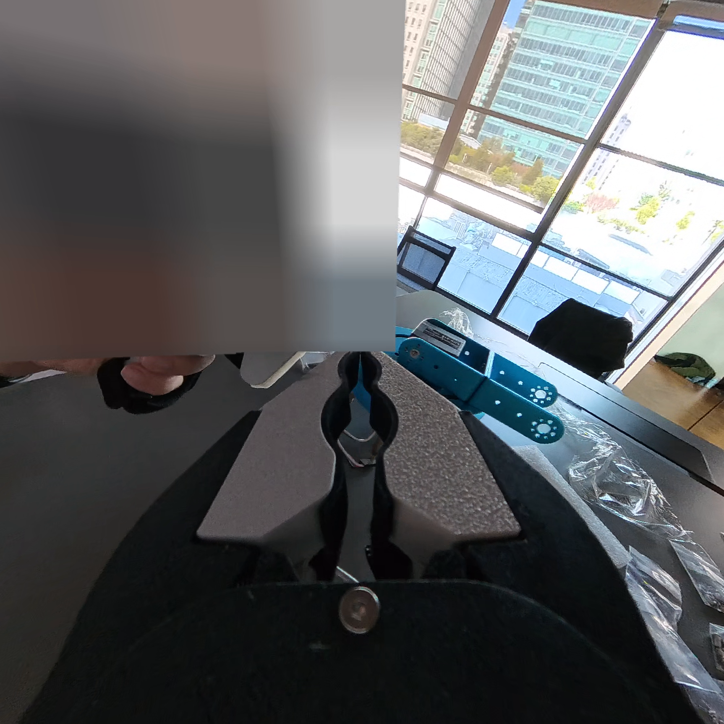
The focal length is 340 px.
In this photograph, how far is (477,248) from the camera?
11.511 ft

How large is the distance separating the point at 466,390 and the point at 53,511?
25.5 centimetres

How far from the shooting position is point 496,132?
10.328 ft

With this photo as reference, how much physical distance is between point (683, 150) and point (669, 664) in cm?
360.2

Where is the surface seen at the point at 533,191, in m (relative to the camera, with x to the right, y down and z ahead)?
(1.560, -1.535, 3.109)

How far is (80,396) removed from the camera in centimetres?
24.0

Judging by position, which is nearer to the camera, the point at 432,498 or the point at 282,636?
the point at 282,636

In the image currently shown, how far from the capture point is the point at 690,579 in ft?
0.903

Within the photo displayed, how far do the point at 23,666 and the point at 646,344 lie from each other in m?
3.491

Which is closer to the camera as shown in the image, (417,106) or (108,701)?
(108,701)

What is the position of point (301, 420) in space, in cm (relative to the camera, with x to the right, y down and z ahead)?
(-1.6, 1.6, 9.2)

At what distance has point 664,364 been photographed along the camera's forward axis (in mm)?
2799

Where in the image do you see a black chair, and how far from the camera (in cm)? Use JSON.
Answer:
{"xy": [581, 342], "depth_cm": 239.2}

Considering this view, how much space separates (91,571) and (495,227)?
12.414 feet

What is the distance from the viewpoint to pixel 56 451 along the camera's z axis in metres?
0.203

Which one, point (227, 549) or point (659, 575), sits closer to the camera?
point (227, 549)

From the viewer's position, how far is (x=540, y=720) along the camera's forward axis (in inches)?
1.51

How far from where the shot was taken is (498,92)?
306.1cm
